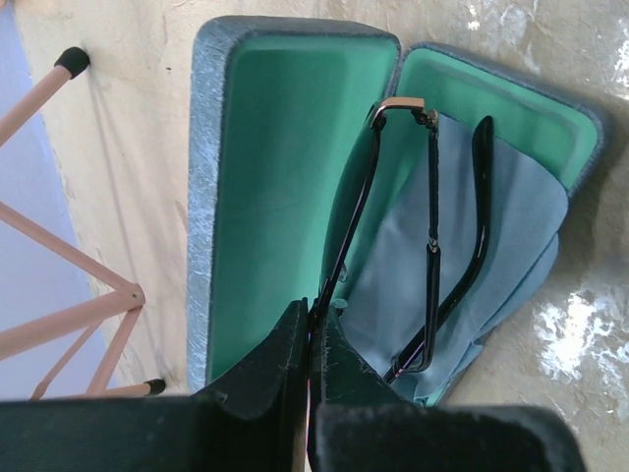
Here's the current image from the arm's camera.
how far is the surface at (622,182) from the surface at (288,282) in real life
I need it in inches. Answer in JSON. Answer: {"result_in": 4.5}
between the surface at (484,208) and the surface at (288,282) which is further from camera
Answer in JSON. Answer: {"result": "surface at (288,282)"}
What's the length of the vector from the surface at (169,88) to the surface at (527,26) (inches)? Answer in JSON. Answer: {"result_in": 9.4}
